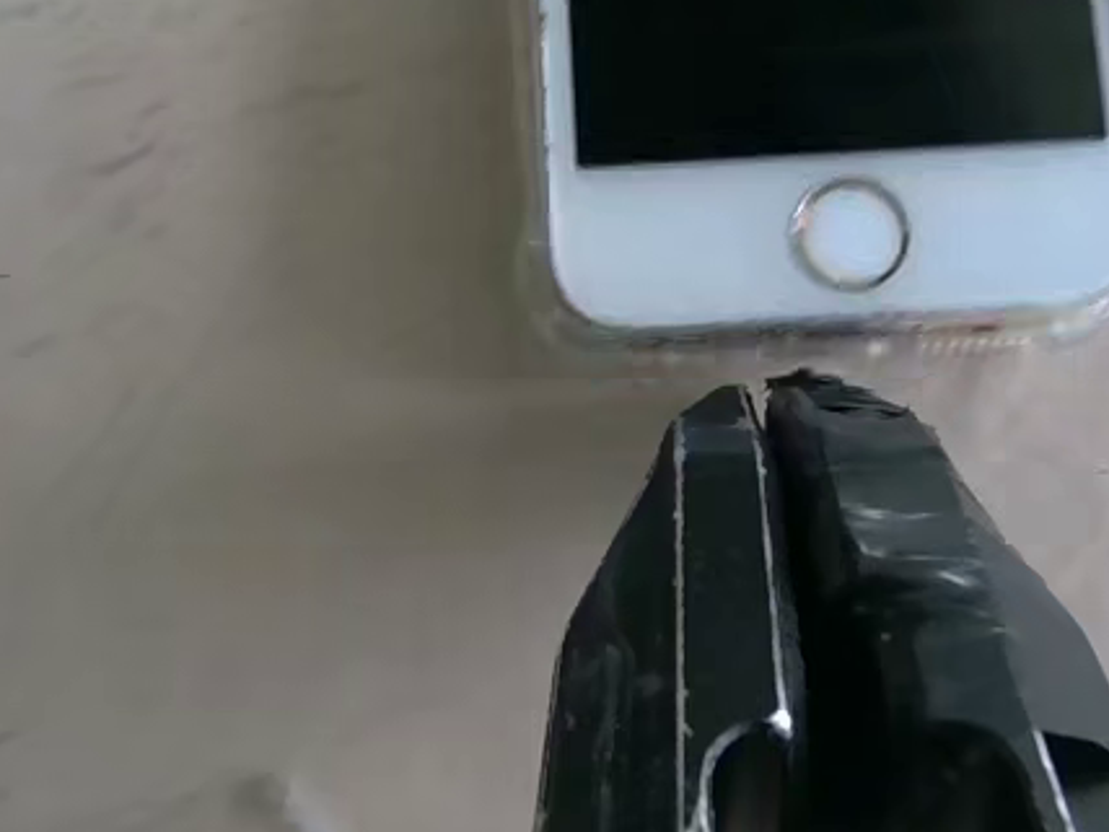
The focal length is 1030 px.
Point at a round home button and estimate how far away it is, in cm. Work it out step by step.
Location: (853, 229)
Opposite edges: (791, 235), (908, 235)
Span in pixels = 908 - 791 = 117 px
Physical span ≈ 1.1 cm
Distance = focal length * physical span / span in pixels = 1030 * 1.1 / 117 = 9.7 cm
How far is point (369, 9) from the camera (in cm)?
10.8
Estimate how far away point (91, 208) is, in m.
0.106
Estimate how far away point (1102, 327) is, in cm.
10.9
